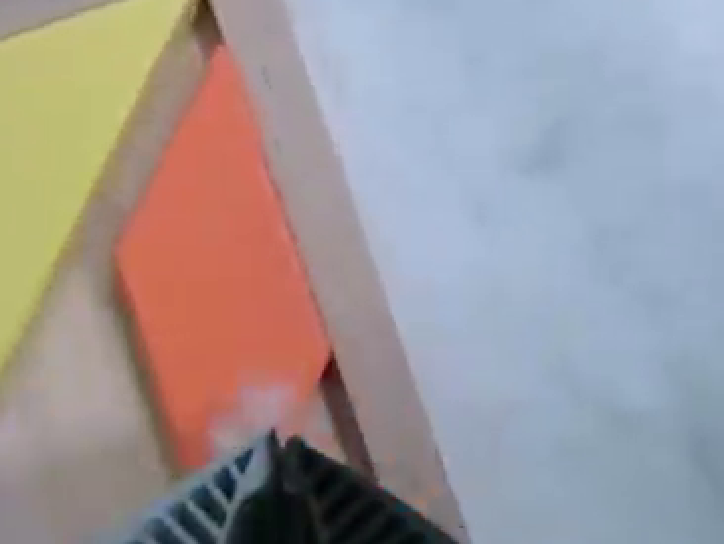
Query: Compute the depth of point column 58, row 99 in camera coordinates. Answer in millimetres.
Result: About 131 millimetres.
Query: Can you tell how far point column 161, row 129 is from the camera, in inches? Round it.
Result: About 5 inches.
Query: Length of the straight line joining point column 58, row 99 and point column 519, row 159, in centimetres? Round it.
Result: I get 7 centimetres.
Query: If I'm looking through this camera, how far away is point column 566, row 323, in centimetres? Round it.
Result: Close to 14 centimetres.
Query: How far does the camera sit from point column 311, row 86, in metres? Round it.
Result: Maybe 0.14 metres.
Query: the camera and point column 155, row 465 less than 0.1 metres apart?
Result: Nope
